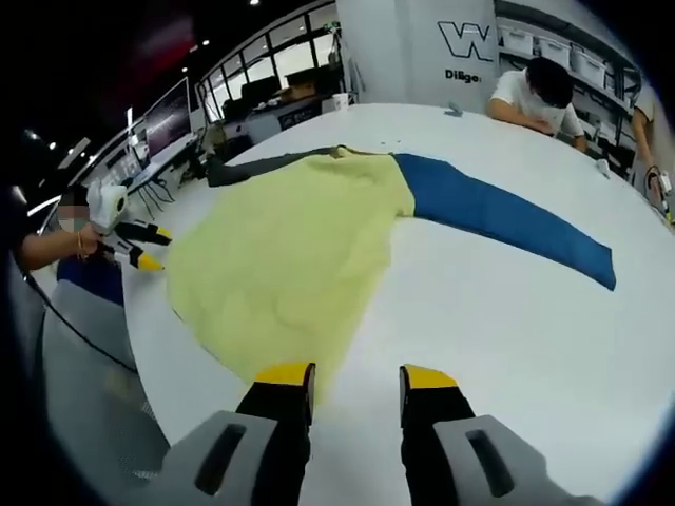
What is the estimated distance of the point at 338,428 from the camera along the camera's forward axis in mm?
122

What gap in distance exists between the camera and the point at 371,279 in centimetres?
19.7

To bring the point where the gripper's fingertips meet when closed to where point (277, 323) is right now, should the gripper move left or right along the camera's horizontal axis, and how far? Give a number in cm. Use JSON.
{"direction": "left", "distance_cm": 7.5}

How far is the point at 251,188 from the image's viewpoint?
0.379 metres

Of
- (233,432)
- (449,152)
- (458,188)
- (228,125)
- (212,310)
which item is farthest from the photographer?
(228,125)

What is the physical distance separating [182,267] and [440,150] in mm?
506

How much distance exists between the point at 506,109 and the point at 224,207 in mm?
1001

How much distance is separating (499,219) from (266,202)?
336mm

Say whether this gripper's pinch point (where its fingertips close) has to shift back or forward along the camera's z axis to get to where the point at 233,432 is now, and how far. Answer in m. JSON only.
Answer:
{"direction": "back", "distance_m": 0.080}

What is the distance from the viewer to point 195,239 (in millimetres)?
304

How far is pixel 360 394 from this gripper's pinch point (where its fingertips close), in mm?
37

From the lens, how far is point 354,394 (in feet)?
0.450

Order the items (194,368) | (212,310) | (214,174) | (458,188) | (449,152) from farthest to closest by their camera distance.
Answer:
(214,174), (449,152), (458,188), (212,310), (194,368)

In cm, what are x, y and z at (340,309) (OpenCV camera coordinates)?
(-0.9, 3.7, 18.4)

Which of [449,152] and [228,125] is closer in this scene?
[449,152]

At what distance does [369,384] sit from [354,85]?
2768 mm

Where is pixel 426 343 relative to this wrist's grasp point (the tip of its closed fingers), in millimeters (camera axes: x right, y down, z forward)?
(46, 4, 26)

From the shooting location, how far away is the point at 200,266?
0.257 meters

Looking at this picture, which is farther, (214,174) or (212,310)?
(214,174)

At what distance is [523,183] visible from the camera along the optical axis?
0.279 metres

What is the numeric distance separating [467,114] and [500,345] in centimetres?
89.7

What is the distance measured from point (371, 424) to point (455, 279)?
0.139m

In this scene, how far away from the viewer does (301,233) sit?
0.258 meters

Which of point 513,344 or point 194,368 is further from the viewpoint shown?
point 194,368

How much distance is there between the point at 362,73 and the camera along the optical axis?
6.014 ft

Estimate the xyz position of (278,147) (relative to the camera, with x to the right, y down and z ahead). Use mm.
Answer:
(-208, -341, 560)

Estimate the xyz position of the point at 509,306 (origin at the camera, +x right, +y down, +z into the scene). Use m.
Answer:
(0.139, 0.036, 0.157)
